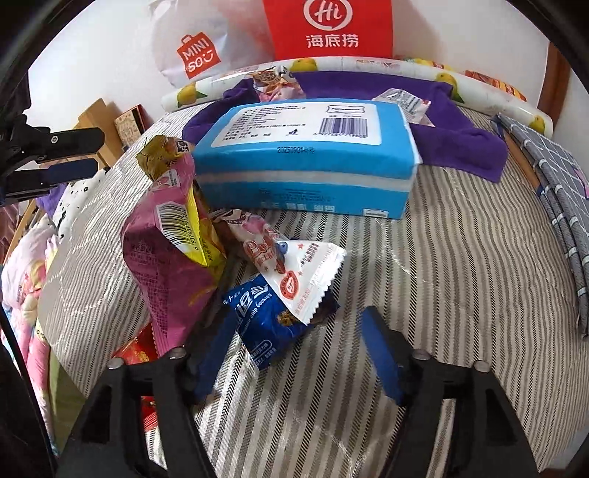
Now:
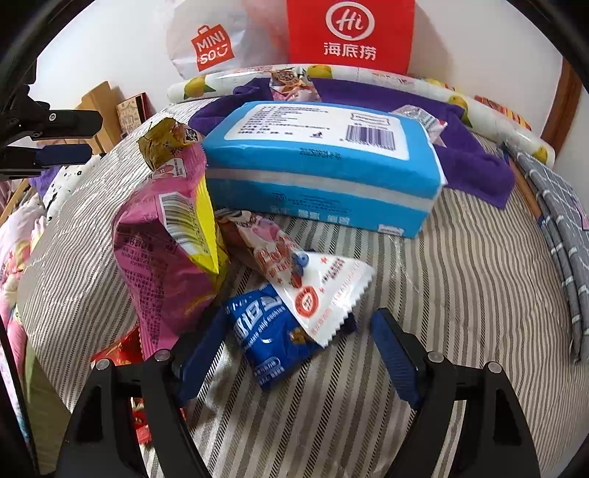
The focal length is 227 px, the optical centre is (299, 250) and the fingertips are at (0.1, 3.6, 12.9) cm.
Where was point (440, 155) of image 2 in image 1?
[420, 135]
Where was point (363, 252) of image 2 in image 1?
[349, 236]
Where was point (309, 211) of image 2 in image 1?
[296, 204]
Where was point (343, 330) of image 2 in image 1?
[328, 309]
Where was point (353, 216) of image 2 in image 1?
[336, 203]
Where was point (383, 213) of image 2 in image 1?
[365, 198]
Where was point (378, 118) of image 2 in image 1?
[354, 107]
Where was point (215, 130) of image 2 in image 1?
[204, 139]
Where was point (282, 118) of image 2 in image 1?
[262, 120]
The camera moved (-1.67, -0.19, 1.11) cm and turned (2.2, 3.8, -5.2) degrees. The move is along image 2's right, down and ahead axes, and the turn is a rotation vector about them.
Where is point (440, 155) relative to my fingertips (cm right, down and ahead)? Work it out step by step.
Same point in image 1: (420, 135)
Lens distortion: too large to triangulate
Depth: about 16.5 cm
Right of the camera: about 12.9 cm
Down from the camera: about -8.6 cm
From the fingertips = (right, down, depth) - fingertips = (12.9, -8.6, 16.5) - (0.1, 3.6, 12.9) = (12.8, -12.2, 3.6) cm
Between the fingers? no
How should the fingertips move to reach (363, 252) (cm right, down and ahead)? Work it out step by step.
Same point in image 1: (349, 236)
Lens distortion: small
Corrected for the turn = (349, 236) rotated by (-2.2, -3.8, 5.2) degrees = (334, 249)
Disparity in x = 334 - 363 = -29 px
Pixels from centre = 334 - 299 = 35 px
Depth = (focal length * move right - pixels from centre * move ahead) / disparity = (227 * (-1.67) - 35 * 1.11) / (-29) = (-379.09 - 38.85) / (-29) = -417.94 / (-29) = 14.4 cm
Right of the camera = (x - centre x) * depth / focal length = (363 - 299) * 14.4 / 227 = 4.1 cm
Down from the camera = (y - centre y) * depth / focal length = (252 - 250) * 14.4 / 227 = 0.1 cm
From the fingertips = (right, down, depth) - fingertips = (4.1, 0.1, 14.4) - (0.1, 3.6, 12.9) = (4.0, -3.5, 1.5) cm
Between the fingers? no
